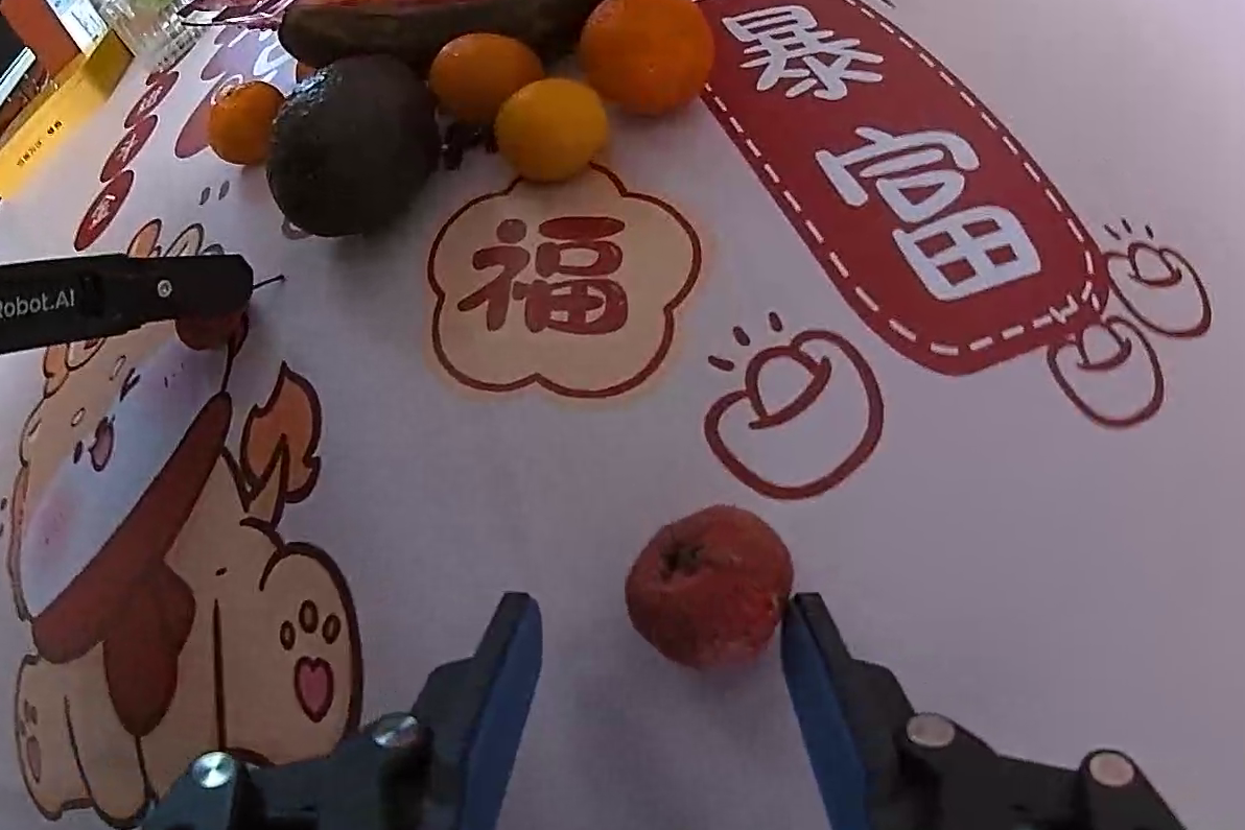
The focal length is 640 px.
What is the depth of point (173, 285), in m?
0.140
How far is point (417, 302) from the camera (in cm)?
18.0
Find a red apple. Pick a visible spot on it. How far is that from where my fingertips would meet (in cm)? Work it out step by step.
Where the fingertips would meet: at (665, 618), depth ~ 12.9 cm
Red apple: at (707, 592), depth ~ 10.9 cm
Forward = object depth - fingertip depth = 10.9 - 12.9 = -2.0 cm
Right of the fingertips ~ 0.7 cm
Down from the fingertips ~ -1.0 cm
Straight-line distance = sqrt(forward**2 + right**2 + down**2) = sqrt((-2.0)**2 + 0.7**2 + (-1.0)**2) = 2.3 cm
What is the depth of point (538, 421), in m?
0.159
